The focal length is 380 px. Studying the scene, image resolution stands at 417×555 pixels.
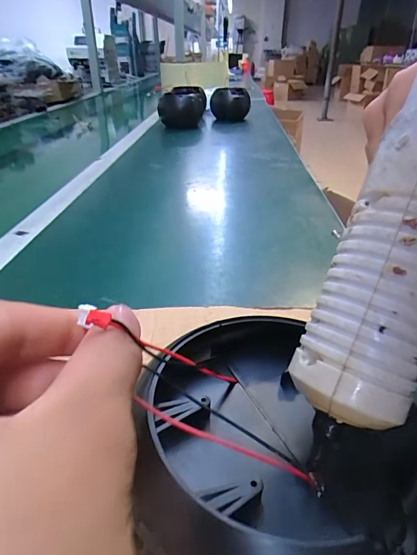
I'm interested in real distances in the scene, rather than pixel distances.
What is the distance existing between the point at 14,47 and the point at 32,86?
0.915 ft

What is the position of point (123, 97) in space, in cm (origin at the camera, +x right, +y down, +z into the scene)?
(-51.4, -109.5, 228.7)

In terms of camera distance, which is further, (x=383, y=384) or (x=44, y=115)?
(x=44, y=115)

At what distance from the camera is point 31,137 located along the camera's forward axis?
1.362m

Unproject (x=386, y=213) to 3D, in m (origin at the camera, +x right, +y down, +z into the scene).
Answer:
(0.054, -0.019, 0.115)

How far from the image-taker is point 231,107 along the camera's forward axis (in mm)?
1205

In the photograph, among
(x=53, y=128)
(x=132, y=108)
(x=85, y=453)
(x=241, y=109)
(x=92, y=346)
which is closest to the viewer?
(x=85, y=453)

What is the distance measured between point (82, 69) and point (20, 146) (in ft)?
2.931

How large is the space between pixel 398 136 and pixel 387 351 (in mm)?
68

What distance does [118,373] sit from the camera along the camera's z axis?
99 millimetres

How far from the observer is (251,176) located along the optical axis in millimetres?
707

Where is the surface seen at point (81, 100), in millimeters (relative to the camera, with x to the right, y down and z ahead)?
(-590, -822, 1749)

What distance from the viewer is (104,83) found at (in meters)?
2.104

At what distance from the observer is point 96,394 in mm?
87

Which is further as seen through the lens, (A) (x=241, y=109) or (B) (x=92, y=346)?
(A) (x=241, y=109)

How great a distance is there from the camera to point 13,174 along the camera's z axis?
4.220 ft

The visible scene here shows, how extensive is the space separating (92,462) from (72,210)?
51.8 centimetres

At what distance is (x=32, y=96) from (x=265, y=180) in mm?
1135

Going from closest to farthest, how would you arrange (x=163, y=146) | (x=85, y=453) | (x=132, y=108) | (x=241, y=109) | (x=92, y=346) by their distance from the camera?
(x=85, y=453), (x=92, y=346), (x=163, y=146), (x=241, y=109), (x=132, y=108)

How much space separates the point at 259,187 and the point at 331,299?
558 mm

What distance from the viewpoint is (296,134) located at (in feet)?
6.641

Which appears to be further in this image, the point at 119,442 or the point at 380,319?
the point at 380,319

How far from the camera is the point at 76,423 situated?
0.256 ft
